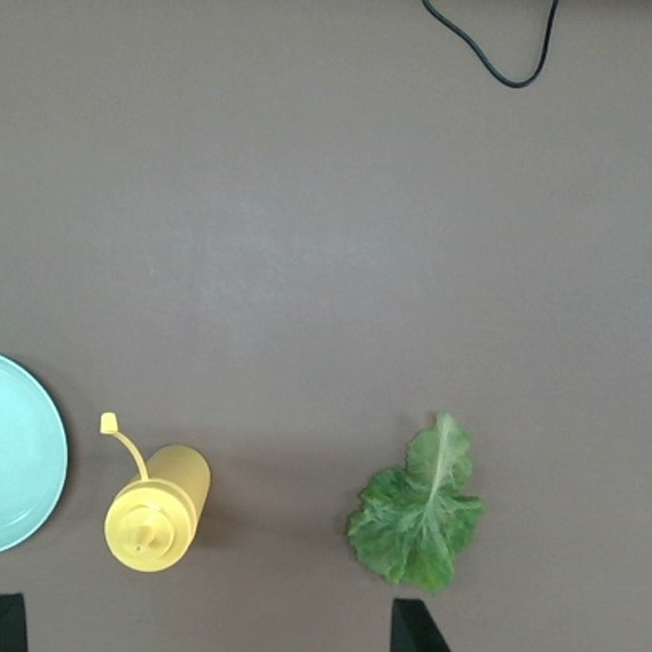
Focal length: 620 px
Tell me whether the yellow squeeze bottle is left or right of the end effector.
Left.

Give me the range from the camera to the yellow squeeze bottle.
About 425 mm.

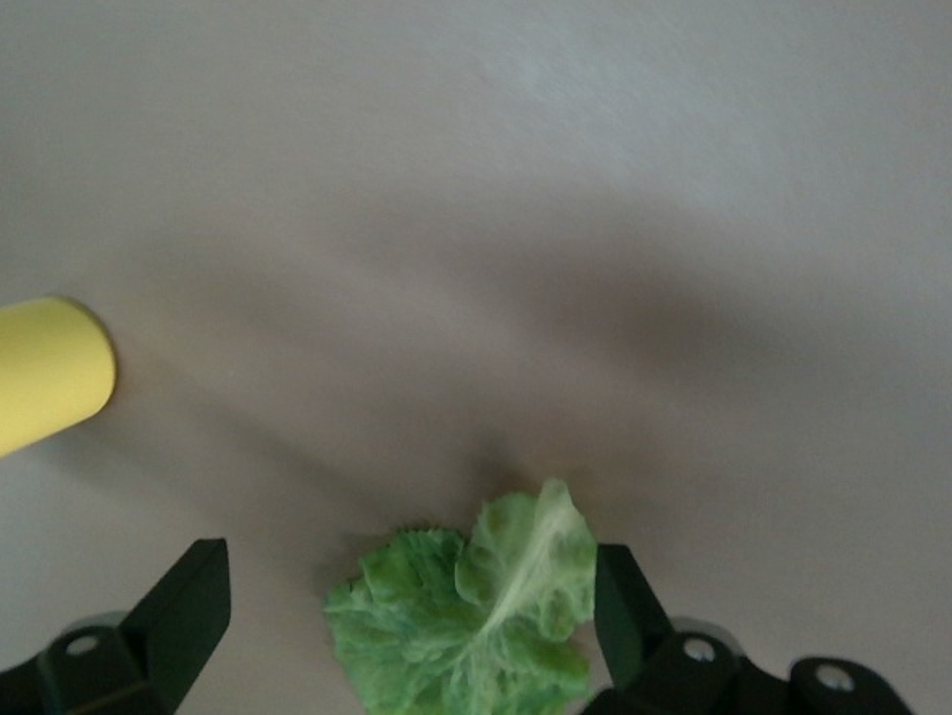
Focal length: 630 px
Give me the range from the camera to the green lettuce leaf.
About 274 mm.

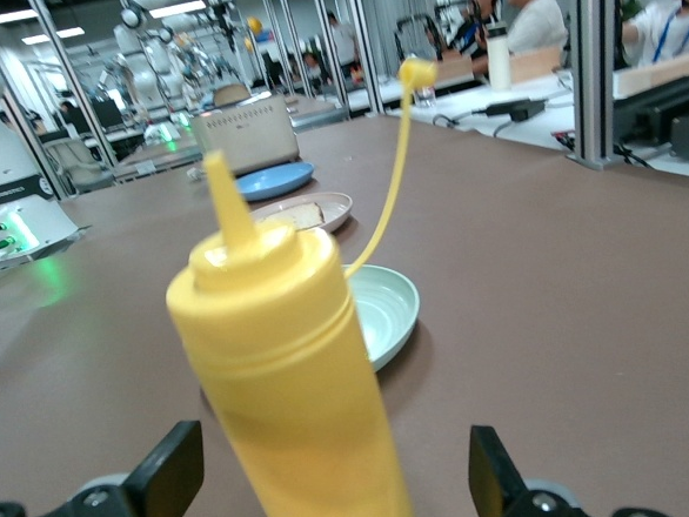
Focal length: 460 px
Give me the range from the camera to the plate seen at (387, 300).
About 424 mm.

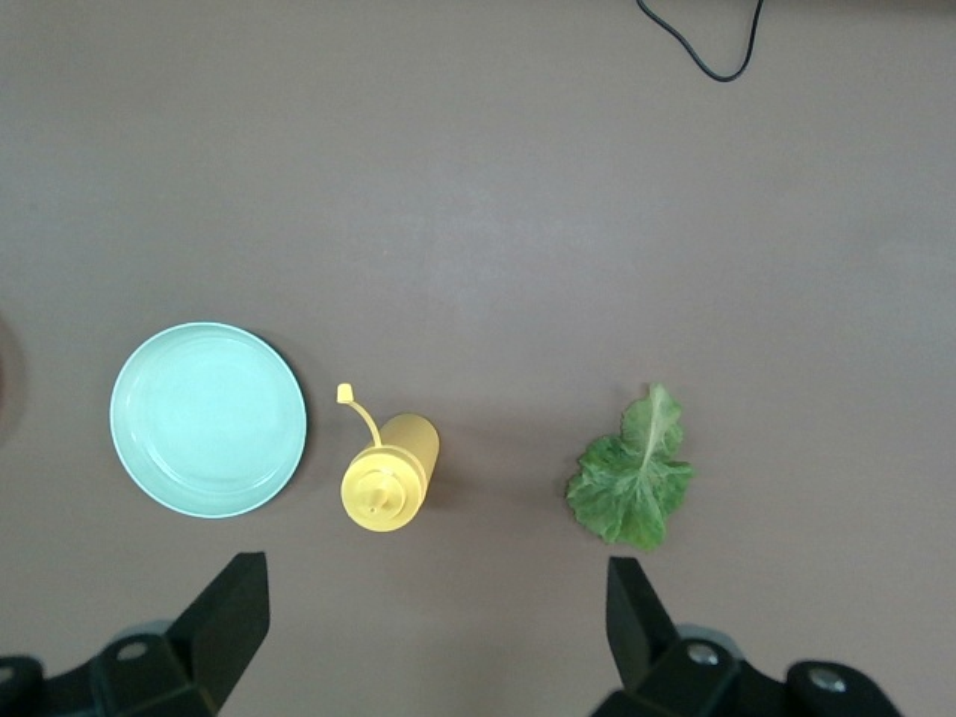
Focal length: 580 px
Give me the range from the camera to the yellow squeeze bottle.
About 425 mm.

